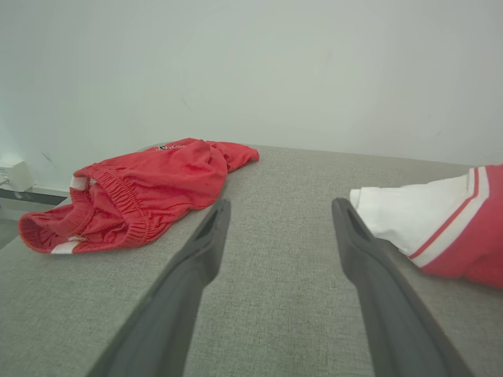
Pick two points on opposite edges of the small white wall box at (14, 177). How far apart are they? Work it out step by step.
Actual span ≈ 10.4 cm
Edges: (5, 158), (20, 191)
Apparent span = sqrt((20 - 5)^2 + (191 - 158)^2) = 36 px
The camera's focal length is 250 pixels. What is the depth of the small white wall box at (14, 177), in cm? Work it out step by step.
Depth = focal length * actual span / apparent span = 250 * 10.4 / 36 = 72.2 cm
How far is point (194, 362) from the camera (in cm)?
15.7
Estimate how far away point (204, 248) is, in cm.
8.1
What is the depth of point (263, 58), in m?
0.51
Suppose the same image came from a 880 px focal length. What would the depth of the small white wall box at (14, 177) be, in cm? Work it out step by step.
Depth = focal length * actual span / apparent span = 880 * 10.4 / 36 = 254.2 cm
